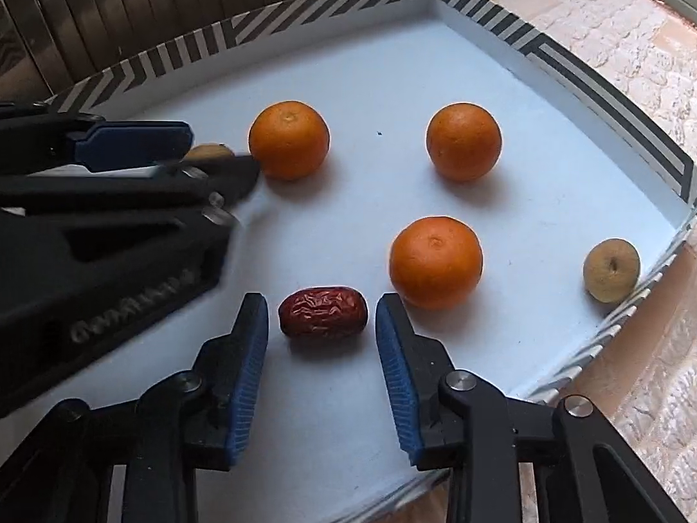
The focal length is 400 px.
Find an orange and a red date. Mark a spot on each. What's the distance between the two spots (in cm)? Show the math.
Orange: pixel (436, 262), depth ~ 11.9 cm
Red date: pixel (323, 312), depth ~ 11.8 cm
Offset in the image plane ~ 3.8 cm
Depth offset = 11.9 - 11.8 = 0.1 cm
Total distance = sqrt(offset in the image plane**2 + depth offset**2) = sqrt(3.8**2 + 0.1**2) = 3.8 cm
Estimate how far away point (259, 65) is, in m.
0.23
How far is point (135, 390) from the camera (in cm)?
12.2
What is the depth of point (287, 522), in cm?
9.4
